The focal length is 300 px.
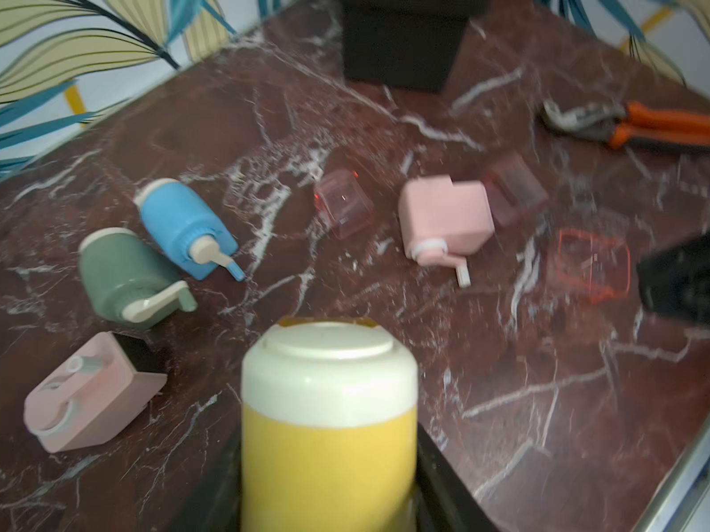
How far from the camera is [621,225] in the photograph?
36.5 centimetres

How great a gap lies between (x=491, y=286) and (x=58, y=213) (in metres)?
0.524

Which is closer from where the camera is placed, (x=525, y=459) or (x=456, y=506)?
(x=456, y=506)

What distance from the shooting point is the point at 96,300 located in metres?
0.228

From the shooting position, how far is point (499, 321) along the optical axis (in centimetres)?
32.1

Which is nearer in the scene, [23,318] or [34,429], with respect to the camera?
[34,429]

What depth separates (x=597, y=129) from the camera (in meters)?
0.400

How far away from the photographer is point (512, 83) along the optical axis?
1.433 ft

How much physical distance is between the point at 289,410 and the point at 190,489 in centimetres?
27.9

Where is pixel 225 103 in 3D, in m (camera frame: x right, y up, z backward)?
(-0.187, 0.219, -0.409)

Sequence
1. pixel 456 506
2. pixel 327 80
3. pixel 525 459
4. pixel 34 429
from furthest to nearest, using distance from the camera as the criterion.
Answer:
pixel 327 80
pixel 525 459
pixel 34 429
pixel 456 506

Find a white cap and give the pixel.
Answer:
(328, 395)

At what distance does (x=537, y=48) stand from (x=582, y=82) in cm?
8.0

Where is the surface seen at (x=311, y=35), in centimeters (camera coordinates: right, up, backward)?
(-7.0, 34.0, -46.1)

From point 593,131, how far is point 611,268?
17.0 cm

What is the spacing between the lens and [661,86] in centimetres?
44.2

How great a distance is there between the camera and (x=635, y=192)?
1.252 feet

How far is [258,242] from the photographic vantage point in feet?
1.109
